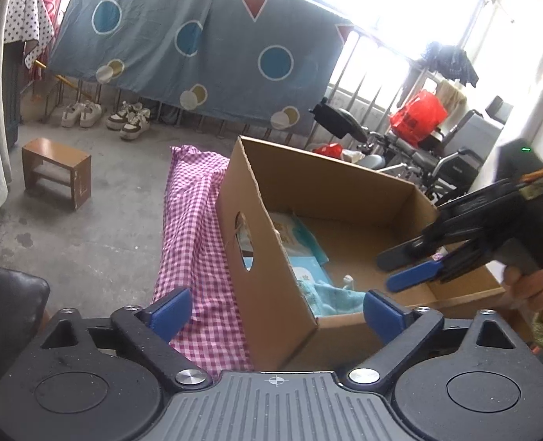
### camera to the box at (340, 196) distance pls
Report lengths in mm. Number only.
473

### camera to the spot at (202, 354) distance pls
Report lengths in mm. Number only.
243

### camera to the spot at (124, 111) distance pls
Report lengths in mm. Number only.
1447

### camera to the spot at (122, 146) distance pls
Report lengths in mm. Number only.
1325

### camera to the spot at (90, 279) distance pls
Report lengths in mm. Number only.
717

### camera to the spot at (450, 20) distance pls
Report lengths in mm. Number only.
1534

